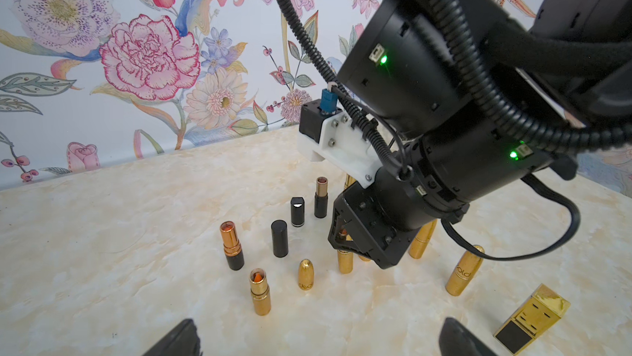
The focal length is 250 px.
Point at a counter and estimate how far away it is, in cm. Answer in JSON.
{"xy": [84, 245], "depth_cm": 33.2}
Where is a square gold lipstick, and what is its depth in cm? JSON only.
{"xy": [532, 318], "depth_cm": 22.9}
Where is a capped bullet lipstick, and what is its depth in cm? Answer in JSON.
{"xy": [463, 271], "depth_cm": 27.6}
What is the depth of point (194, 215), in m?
0.383
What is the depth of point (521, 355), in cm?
25.5
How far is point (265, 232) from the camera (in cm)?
36.5
